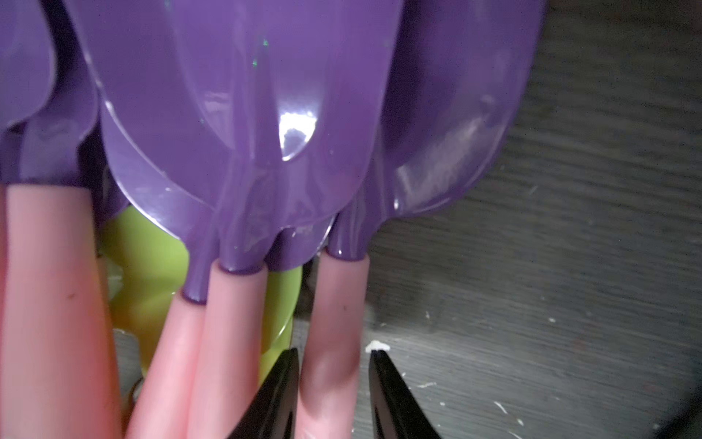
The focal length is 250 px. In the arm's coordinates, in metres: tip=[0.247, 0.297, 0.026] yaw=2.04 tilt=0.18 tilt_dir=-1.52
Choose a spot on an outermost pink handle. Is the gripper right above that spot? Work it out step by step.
Outermost pink handle: at (332, 349)
Going straight down, the gripper lands at: (340, 361)
Gap right in the image ≈ -0.001 m
Gap up in the image ≈ 0.016 m
Image right, in the arm's axes = (cos(yaw), sin(yaw)) = (cos(2.04), sin(2.04)) = (-0.452, 0.892)
Image up, in the arm's axes = (-sin(yaw), cos(yaw)) = (-0.892, -0.452)
Move = gap right × image right + gap up × image up = -0.001 × (-0.452, 0.892) + 0.016 × (-0.892, -0.452) = (-0.014, -0.008) m
Goal = tip + move = (0.247, 0.297) + (-0.014, -0.008) = (0.233, 0.289) m
Length of the move = √((-0.014)² + (-0.008)²) = 0.016 m
Lined up (within 0.02 m)? 0.016 < 0.02, so yes
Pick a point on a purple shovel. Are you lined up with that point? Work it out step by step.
Purple shovel: at (245, 98)
Going straight down, the gripper lands at: (340, 361)
Gap right in the image ≈ -0.022 m
Gap up in the image ≈ 0.086 m
Image right, in the arm's axes = (cos(yaw), sin(yaw)) = (cos(2.04), sin(2.04)) = (-0.452, 0.892)
Image up, in the arm's axes = (-sin(yaw), cos(yaw)) = (-0.892, -0.452)
Move = gap right × image right + gap up × image up = -0.022 × (-0.452, 0.892) + 0.086 × (-0.892, -0.452) = (-0.067, -0.058) m
Goal = tip + move = (0.247, 0.297) + (-0.067, -0.058) = (0.180, 0.239) m
Length of the move = √((-0.067)² + (-0.058)²) = 0.089 m
Lined up (within 0.02 m)? 0.089 ≥ 0.02, so no
